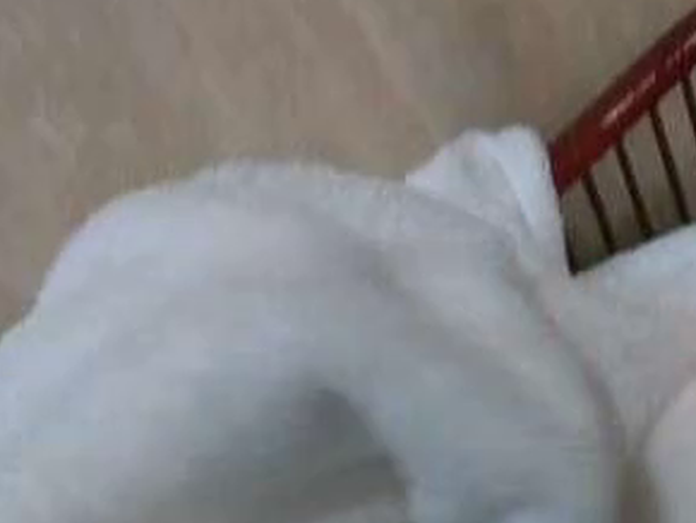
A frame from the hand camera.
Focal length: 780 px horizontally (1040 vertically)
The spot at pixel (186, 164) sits 13.6 in from the camera.
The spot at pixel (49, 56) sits 12.5 in from the camera.
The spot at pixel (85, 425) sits 7.5 in from the camera.
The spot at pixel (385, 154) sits 14.4 in from the camera.
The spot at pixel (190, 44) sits 12.9 in from the camera.
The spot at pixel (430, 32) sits 13.7 in from the camera.
